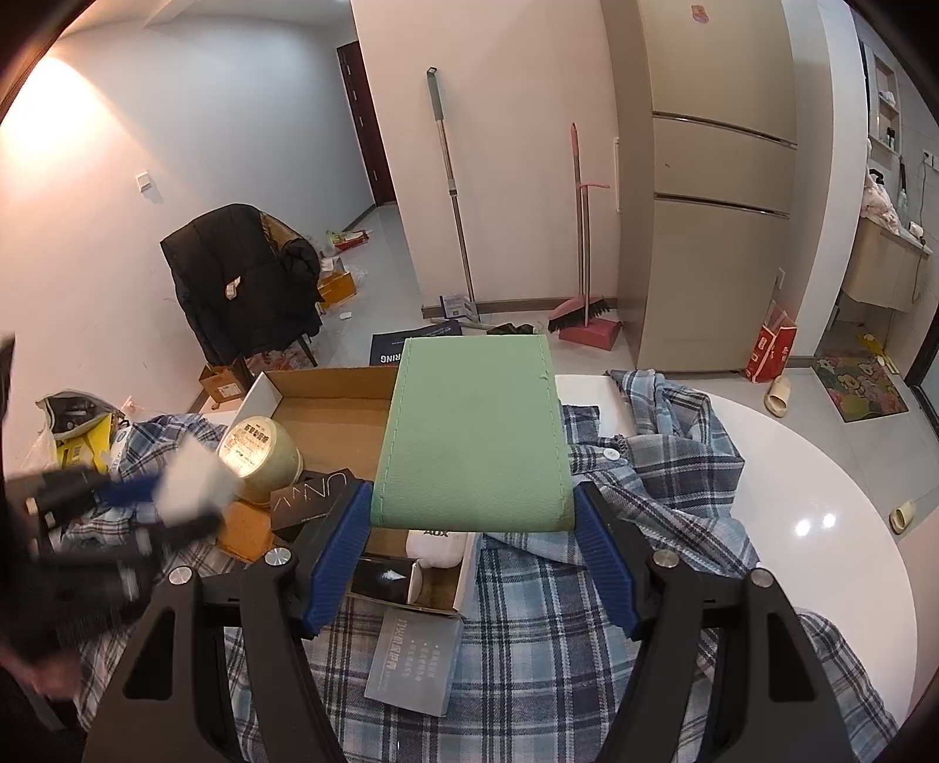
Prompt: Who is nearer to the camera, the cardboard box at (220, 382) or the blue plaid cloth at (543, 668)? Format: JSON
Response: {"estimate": "blue plaid cloth"}

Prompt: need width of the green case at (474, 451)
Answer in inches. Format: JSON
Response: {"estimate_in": 2.7}

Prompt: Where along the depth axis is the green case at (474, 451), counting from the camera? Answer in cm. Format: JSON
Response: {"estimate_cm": 13.0}

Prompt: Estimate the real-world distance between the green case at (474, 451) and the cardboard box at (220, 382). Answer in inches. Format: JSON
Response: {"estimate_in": 74.2}

